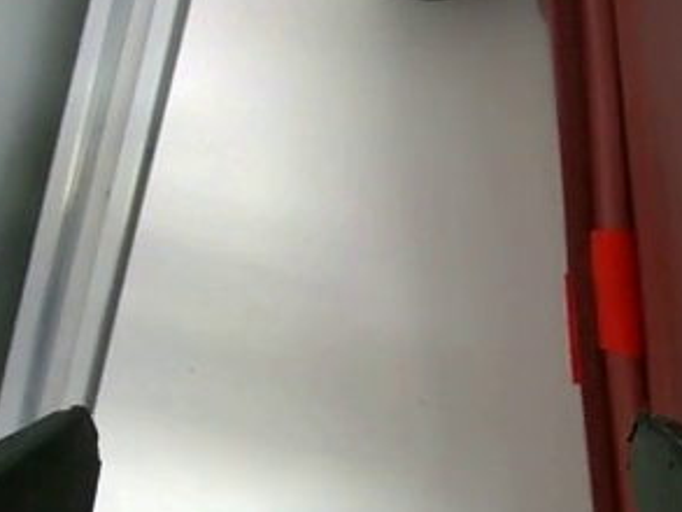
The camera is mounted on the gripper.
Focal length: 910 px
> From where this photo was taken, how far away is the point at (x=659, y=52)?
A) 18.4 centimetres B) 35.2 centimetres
A
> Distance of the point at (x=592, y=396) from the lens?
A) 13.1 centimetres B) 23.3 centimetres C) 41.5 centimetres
B
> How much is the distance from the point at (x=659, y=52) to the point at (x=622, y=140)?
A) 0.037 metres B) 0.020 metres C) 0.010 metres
A
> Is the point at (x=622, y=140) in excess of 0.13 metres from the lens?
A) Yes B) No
A
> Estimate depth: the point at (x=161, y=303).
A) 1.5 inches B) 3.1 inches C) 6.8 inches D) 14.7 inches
D
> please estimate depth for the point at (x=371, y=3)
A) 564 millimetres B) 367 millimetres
B
